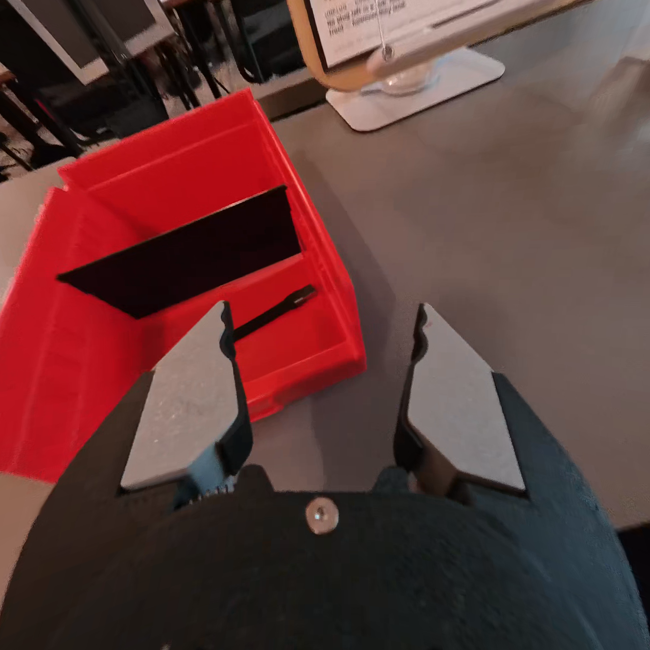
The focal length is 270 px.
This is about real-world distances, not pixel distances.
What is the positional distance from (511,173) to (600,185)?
7.4 cm

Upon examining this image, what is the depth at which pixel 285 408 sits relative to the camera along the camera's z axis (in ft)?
0.699

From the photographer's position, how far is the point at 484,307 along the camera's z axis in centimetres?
21.9

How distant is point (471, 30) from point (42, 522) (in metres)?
0.455

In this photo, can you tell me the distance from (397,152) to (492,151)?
0.105 metres

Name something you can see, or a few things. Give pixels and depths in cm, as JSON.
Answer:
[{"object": "wood-framed sign", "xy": [316, 45], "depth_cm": 27.3}, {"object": "red bin", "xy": [116, 351], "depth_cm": 24.3}, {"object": "black divider", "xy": [186, 249], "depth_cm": 23.6}]

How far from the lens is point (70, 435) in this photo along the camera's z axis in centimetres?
17.9

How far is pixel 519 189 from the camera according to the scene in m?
0.271

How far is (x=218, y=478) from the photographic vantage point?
0.223 feet

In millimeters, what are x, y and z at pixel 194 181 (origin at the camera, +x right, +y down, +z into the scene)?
(-152, -167, 318)

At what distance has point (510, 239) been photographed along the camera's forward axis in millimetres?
245

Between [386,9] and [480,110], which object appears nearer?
[386,9]

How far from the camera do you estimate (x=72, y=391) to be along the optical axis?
193 mm

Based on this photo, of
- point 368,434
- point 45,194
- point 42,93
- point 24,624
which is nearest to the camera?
point 24,624

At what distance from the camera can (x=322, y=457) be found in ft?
0.624

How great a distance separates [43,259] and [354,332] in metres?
0.254

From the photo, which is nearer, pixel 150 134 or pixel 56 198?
pixel 56 198

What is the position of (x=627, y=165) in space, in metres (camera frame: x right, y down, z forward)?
(0.285, -0.151, 0.257)
